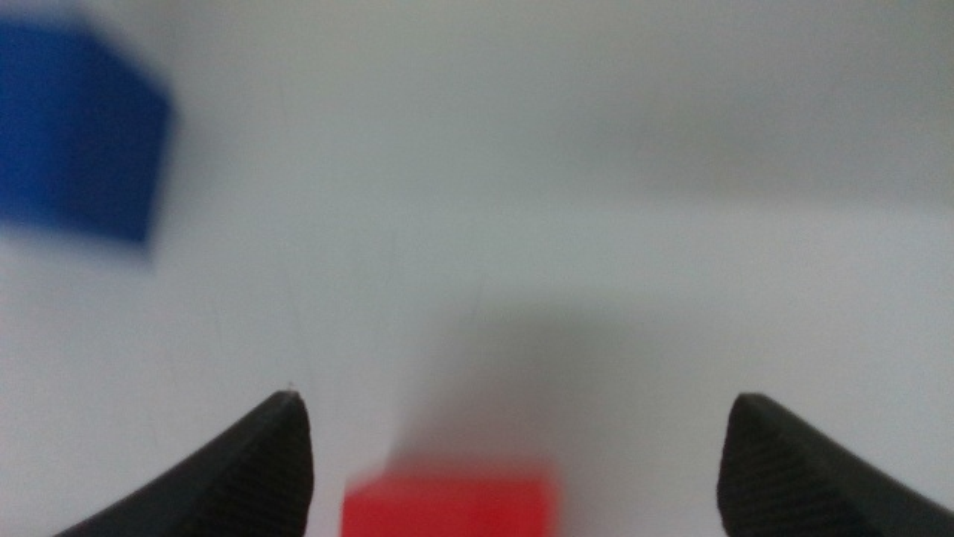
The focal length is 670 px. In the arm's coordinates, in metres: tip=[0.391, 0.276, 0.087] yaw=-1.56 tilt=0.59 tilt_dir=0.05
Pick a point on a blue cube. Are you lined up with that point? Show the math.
Blue cube: at (75, 142)
Going straight down, the gripper lands at: (504, 448)
Gap right in the picture ~ -0.107 m
Gap up in the picture ~ 0.074 m
Picture right, in the arm's axes = (cos(yaw), sin(yaw)) = (cos(-1.56), sin(-1.56)) = (0.011, -1.000)
Picture up, in the arm's axes = (-sin(yaw), cos(yaw)) = (1.000, 0.011)
Move = gap right * picture right + gap up * picture up = -0.107 * (0.011, -1.000) + 0.074 * (1.000, 0.011) = (0.073, 0.108) m
Goal = tip + move = (0.391, 0.276) + (0.073, 0.108) = (0.464, 0.384) m
Length of the move = sqrt(0.073**2 + 0.108**2) = 0.130 m
Lined up (within 0.02 m)? 0.130 >= 0.02, so no
